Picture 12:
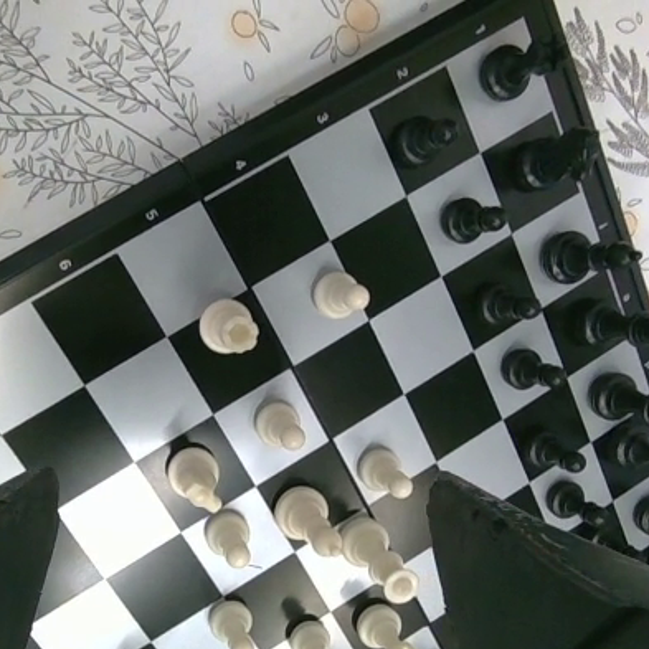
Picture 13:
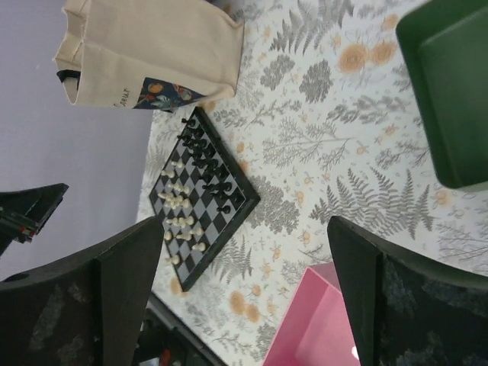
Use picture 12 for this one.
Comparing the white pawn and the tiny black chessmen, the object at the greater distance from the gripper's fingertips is the tiny black chessmen.
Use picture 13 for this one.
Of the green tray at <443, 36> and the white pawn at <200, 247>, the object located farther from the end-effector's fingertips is the white pawn.
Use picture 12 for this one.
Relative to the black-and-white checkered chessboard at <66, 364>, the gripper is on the right.
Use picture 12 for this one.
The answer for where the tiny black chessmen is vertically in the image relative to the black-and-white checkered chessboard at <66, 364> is up.
